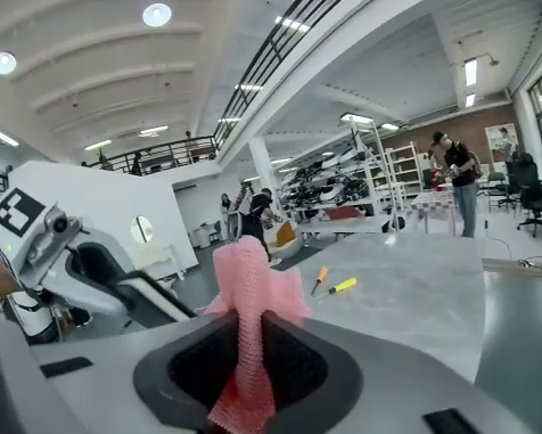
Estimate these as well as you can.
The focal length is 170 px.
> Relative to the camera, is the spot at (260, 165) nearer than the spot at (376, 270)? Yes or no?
no
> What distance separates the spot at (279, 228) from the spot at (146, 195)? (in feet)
10.1 ft
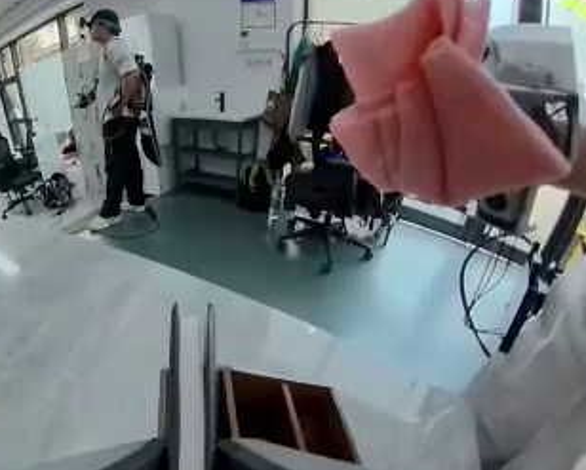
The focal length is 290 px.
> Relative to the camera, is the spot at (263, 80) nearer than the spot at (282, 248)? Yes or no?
no
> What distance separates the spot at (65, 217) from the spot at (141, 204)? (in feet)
3.8 ft
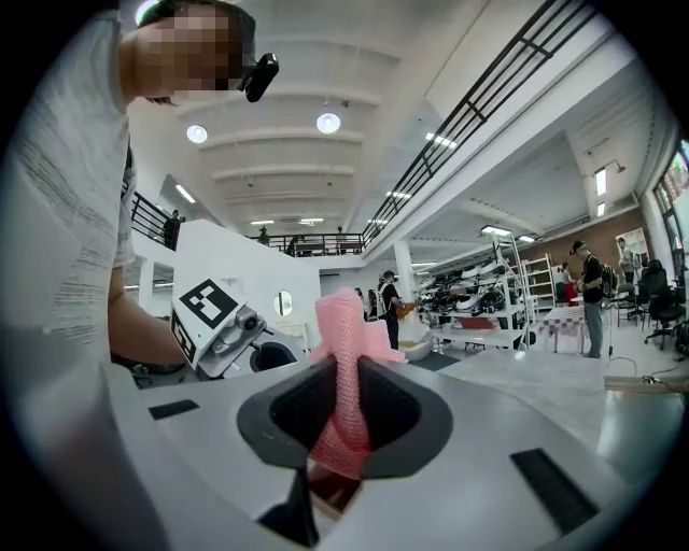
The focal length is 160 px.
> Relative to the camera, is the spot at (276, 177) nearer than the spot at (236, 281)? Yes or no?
no
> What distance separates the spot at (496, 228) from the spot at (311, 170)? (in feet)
20.3 ft
